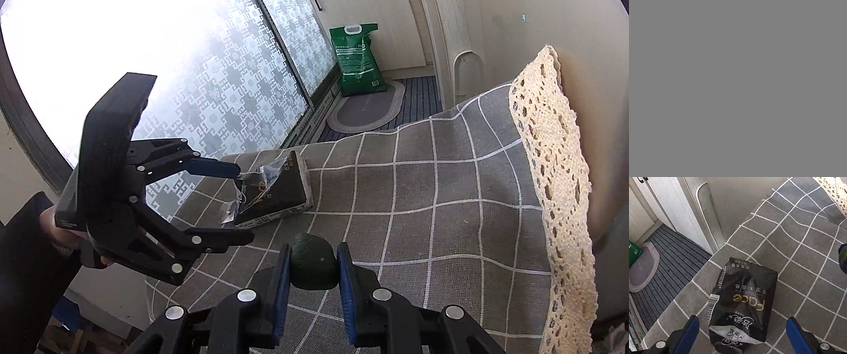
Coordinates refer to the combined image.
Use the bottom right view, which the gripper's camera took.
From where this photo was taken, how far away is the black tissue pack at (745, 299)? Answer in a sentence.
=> From where the picture was taken, the black tissue pack at (745, 299) is about 11.5 centimetres away.
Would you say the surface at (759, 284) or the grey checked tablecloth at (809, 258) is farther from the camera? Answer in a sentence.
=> In terms of distance to the camera, between the surface at (759, 284) and the grey checked tablecloth at (809, 258) the larger belongs to the grey checked tablecloth at (809, 258).
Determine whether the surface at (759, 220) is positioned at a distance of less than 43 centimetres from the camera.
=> Yep.
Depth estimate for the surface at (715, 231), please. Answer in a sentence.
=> The camera is separated from the surface at (715, 231) by 58.4 centimetres.
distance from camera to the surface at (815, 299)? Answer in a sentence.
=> The depth of the surface at (815, 299) is 12.8 centimetres.
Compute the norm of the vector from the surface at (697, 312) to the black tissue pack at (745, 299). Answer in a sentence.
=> Taking depth into account, the surface at (697, 312) and the black tissue pack at (745, 299) are 5.5 centimetres apart.
